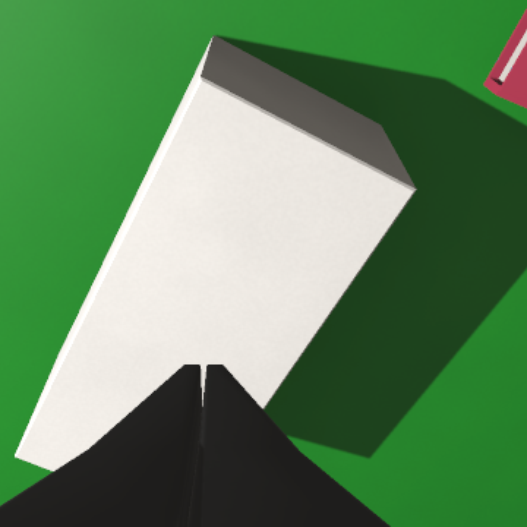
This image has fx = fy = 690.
Is pixel (87, 256) located on the left relative to the gripper in this image? (yes/no)

yes

How far forward until the jaws are level with the block? Reply in plain English.

The axial distance from the jaws to the block is 0.023 meters.

Compute the depth of pixel (34, 325) in camera coordinates. Reply in plain English.

In camera coordinates, pixel (34, 325) has a depth of 0.185 meters.

With depth held fixed, what translation aligns the gripper with the block? Reply in plain English.

For the TCP to aim directly at the block, the required in-plane correction is 0.003 meters right and 0.018 meters up.

What's the approach distance from the fingertips to pixel (90, 161)? Reply in plain English.

Along the gripper's pointing direction, pixel (90, 161) lies ahead of the fingertips by 0.064 meters.

What two moves in the plane normal to the approach direction would put the TCP in line with pixel (90, 161)? Reply in plain English.

Pointing the fingers straight at pixel (90, 161) calls for a shift of 0.030 meters left and 0.023 meters up.

Would moving the gripper 0.08 meters in its pointing direction leave it still before pixel (87, 256)? (yes/no)

no

